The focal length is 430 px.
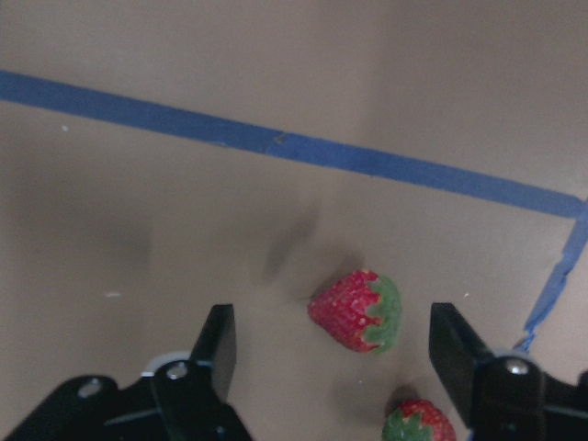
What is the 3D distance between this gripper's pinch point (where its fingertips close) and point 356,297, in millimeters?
13

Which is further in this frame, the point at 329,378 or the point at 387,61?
the point at 329,378

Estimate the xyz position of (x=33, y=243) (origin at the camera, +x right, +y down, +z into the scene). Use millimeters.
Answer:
(-101, 9, 162)

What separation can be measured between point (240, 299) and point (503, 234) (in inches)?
4.57

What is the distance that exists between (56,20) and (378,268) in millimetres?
147

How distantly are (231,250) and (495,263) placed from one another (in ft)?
0.378

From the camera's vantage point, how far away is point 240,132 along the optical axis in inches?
6.13

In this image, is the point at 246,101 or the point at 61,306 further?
the point at 61,306

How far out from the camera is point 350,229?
0.175 metres

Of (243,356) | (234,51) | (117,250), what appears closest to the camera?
(234,51)

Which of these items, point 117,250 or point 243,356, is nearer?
point 117,250

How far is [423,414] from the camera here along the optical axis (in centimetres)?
19.6

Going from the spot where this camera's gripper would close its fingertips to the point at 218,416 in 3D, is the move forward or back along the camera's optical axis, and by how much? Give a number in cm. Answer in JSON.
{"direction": "back", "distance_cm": 7.7}

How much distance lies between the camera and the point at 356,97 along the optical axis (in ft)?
0.512

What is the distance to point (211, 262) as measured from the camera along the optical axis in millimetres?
173

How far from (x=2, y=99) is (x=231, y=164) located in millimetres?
79

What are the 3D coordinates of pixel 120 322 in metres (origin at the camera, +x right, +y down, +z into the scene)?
(-0.075, 0.043, 0.178)

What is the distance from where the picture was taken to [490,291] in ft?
0.639

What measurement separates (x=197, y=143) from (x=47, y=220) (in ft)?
0.209

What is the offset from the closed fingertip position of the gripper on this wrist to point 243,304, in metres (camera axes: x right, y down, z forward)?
(-0.036, -0.002, 0.023)

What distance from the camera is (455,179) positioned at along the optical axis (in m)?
0.172

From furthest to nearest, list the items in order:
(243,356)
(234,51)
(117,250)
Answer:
(243,356), (117,250), (234,51)

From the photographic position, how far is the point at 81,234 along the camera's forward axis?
163 millimetres

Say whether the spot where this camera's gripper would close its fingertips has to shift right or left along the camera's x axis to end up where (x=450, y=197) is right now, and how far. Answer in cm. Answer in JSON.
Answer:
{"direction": "right", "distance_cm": 4.9}

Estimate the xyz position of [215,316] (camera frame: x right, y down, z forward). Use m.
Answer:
(-0.028, 0.032, 0.140)

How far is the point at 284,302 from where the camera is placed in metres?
0.184

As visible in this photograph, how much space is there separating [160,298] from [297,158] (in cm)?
8.0
